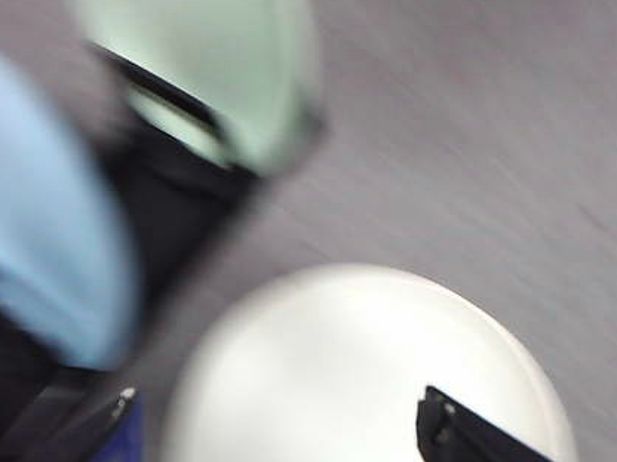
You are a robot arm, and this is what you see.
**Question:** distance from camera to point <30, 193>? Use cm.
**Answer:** 40.4

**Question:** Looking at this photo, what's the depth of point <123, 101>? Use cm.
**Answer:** 48.3

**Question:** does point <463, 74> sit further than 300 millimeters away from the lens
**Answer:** yes

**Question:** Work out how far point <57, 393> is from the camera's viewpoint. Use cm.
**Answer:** 41.9

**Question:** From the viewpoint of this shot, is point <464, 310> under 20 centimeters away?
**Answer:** no

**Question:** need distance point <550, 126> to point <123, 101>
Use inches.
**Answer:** 11.5

